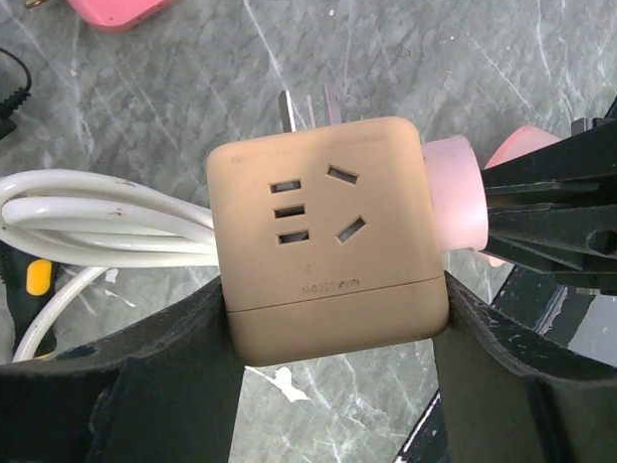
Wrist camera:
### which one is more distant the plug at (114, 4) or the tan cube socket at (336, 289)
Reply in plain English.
Of the two, the plug at (114, 4) and the tan cube socket at (336, 289), the farther is the plug.

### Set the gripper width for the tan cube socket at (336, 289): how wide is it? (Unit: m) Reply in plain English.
The width across the tan cube socket at (336, 289) works out to 0.054 metres.

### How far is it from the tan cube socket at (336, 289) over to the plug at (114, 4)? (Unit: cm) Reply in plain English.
The estimated distance from the plug at (114, 4) to the tan cube socket at (336, 289) is 19.3 centimetres.

